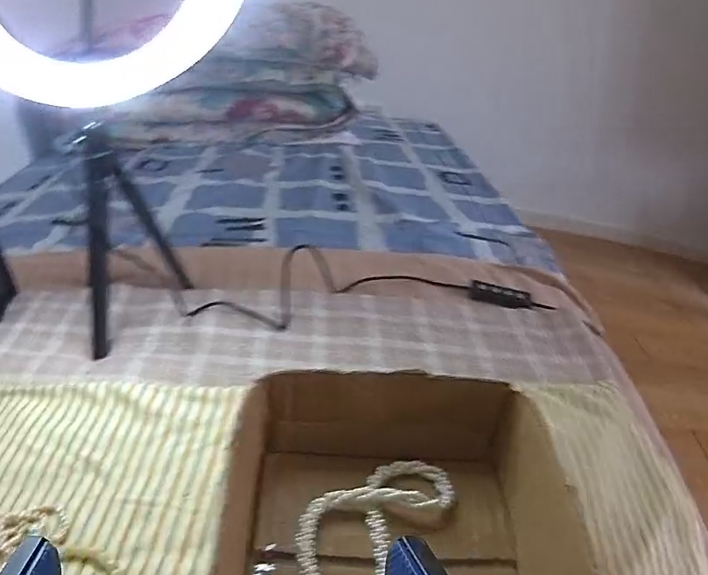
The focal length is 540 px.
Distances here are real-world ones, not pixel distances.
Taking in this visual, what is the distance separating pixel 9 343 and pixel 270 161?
0.694 metres

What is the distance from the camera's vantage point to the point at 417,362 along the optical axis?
0.445m

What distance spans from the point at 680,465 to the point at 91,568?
985 millimetres

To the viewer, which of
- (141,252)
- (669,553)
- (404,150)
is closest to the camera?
(669,553)

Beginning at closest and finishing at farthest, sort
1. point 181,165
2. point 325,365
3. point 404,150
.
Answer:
point 325,365 → point 181,165 → point 404,150

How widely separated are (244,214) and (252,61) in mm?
479

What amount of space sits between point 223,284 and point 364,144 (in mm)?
768

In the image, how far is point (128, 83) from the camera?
375 mm

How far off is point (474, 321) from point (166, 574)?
0.362m

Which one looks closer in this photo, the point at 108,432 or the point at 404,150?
the point at 108,432

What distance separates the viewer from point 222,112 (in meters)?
1.112

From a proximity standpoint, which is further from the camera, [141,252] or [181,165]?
[181,165]

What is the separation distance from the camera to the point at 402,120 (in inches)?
60.55

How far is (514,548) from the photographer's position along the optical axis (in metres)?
0.277

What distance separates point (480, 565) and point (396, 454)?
9.2cm

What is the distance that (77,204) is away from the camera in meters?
0.785

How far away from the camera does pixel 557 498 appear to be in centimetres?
25.6

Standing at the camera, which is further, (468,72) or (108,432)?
(468,72)

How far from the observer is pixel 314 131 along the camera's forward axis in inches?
45.52

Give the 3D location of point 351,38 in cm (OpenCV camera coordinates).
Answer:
(2.2, -53.4, 107.0)

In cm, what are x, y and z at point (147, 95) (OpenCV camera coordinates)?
(-41.8, -43.6, 106.7)

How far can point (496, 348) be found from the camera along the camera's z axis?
1.560ft

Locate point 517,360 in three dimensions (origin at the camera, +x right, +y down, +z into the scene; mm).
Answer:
(147, 58, 463)
